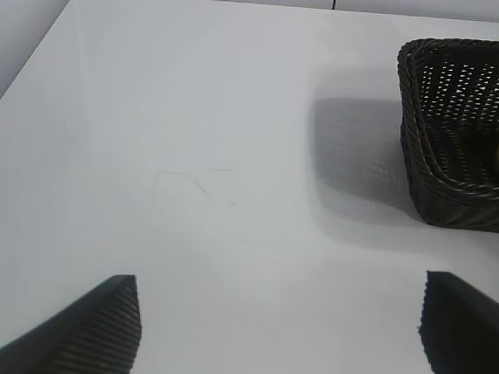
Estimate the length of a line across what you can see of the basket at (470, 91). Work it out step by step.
True size ≈ 19.0 cm
Edge pixels: (478, 40), (478, 229)
Size in the image = 229 − 40 = 189 px
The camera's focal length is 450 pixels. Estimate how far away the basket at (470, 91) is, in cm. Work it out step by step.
Depth = focal length × true size / size in the image = 450 × 19.0 / 189 = 45.2 cm
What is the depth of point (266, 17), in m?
0.64
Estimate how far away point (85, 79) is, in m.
0.53
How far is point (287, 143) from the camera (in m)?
0.49
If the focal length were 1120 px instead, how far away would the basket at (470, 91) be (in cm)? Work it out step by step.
Depth = focal length × true size / size in the image = 1120 × 19.0 / 189 = 112.6 cm
